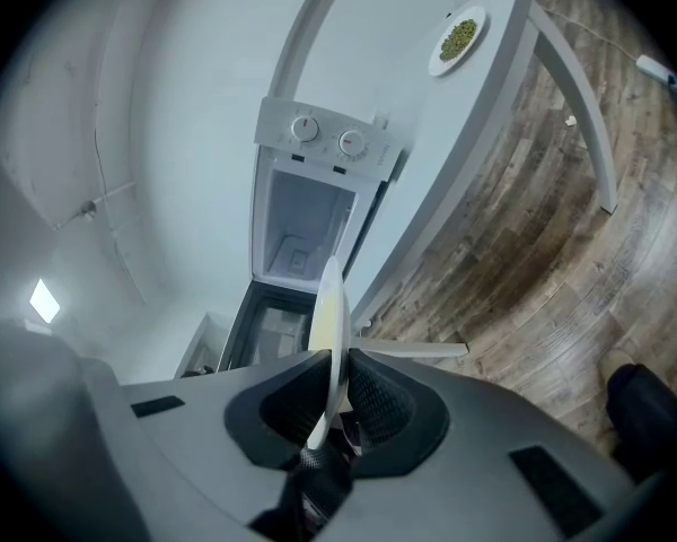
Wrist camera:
Of point (421, 350) and point (183, 305), which has the smaller depth? -> point (421, 350)
Point (421, 350) to point (216, 165), how far in millimetres? -> about 1923mm
Of point (279, 289) and point (216, 165), which has the smaller depth? -> point (279, 289)
What depth does the camera see point (357, 219) at in millimetres? -> about 358mm
